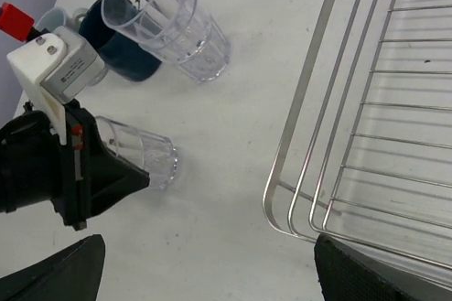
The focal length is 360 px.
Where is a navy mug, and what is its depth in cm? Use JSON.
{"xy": [124, 58], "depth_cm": 46.5}
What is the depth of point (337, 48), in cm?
36.5
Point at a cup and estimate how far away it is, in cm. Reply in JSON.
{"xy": [151, 152], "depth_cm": 39.4}
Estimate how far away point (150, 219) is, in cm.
44.4
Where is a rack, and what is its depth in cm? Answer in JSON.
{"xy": [389, 175], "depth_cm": 30.7}
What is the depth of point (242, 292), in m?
0.355
